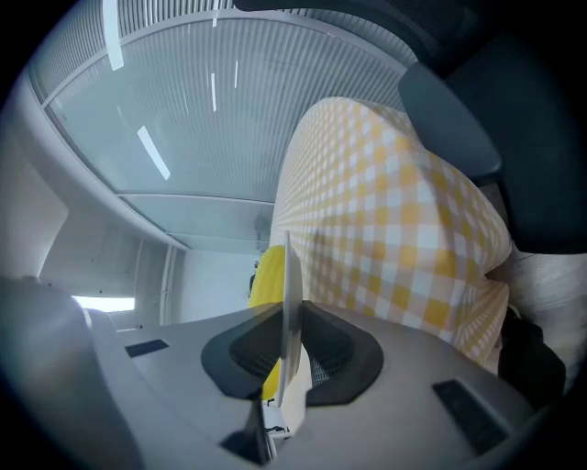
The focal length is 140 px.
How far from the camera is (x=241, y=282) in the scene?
279.6cm

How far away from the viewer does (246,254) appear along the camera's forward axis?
295.9 cm

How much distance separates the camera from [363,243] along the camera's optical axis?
85mm

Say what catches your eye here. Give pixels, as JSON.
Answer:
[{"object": "plate", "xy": [290, 266]}, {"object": "corn", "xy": [264, 275]}]

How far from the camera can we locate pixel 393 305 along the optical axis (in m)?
0.056

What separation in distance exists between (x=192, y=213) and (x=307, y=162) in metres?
1.499

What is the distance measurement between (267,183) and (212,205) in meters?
0.610

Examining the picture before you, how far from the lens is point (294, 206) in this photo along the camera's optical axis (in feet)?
0.994

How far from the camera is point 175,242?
219.1cm

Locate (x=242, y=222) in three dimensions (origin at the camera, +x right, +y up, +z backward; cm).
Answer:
(-57.6, 12.2, -148.9)

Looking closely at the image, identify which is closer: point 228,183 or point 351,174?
point 351,174

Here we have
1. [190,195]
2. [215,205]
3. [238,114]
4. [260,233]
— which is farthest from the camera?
[260,233]

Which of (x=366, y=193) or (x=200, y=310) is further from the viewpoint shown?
(x=200, y=310)

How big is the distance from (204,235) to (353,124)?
2290mm

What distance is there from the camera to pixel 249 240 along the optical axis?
2112 millimetres

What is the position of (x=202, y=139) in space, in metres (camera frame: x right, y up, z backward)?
(-0.462, 0.475, -0.542)

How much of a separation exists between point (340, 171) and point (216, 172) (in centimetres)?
90.1

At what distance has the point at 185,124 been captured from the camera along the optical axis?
0.446 meters
